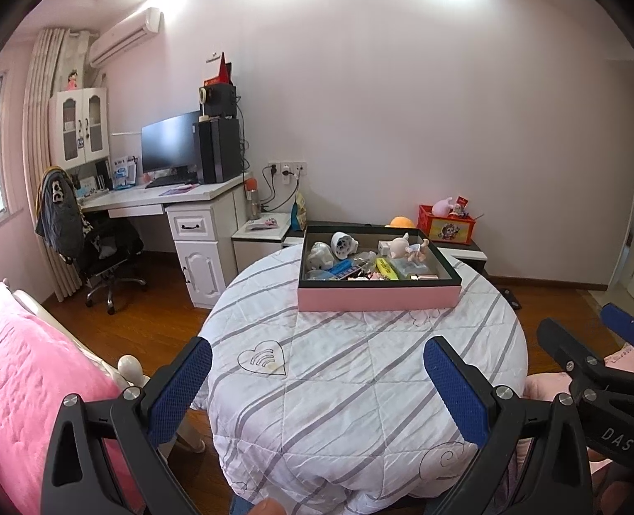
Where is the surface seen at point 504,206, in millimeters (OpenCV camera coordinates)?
(1328, -375, 1431)

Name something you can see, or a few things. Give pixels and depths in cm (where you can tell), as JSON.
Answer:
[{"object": "yellow pack", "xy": [387, 268]}, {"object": "blue bar", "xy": [341, 268], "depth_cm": 50.3}, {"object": "office chair", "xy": [102, 257], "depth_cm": 126.1}, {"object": "white round gadget", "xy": [343, 245], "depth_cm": 56.5}, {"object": "baby doll", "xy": [412, 250], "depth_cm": 46.5}, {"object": "white striped quilt", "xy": [355, 386], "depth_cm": 28.0}]

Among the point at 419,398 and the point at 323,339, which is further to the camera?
the point at 323,339

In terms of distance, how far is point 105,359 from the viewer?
1.006m

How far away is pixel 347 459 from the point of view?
0.197m

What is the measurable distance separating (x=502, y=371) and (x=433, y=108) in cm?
152.5

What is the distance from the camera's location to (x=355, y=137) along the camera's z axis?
141.4cm

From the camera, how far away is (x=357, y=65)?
1.202m

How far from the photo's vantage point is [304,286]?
1.292ft

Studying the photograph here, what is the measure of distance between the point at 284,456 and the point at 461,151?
172.7 cm

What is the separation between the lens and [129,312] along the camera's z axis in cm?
138.2

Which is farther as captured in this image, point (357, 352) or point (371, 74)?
point (371, 74)

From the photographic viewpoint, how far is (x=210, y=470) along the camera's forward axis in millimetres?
636

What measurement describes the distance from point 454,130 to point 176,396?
174.0cm

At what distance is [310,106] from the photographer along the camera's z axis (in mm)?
1355

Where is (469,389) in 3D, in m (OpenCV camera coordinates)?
(0.052, 0.045, 0.068)

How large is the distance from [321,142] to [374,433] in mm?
1522

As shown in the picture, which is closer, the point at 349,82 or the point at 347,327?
the point at 347,327
